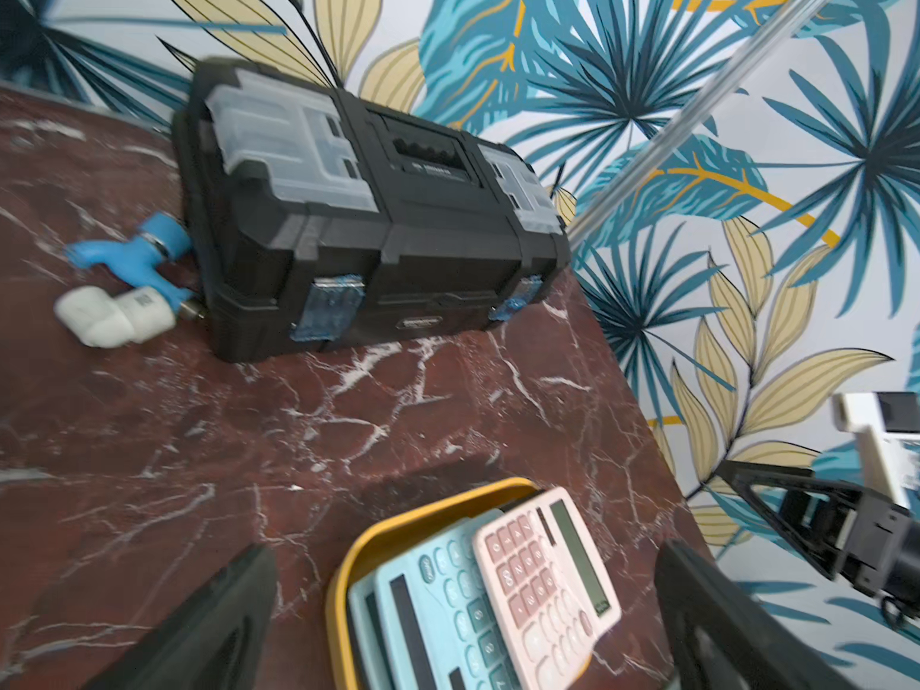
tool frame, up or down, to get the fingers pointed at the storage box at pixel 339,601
You'd move down.
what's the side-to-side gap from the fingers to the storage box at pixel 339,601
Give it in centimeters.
About 8.8 cm left.
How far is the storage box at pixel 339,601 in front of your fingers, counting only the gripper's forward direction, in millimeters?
About 107 mm.
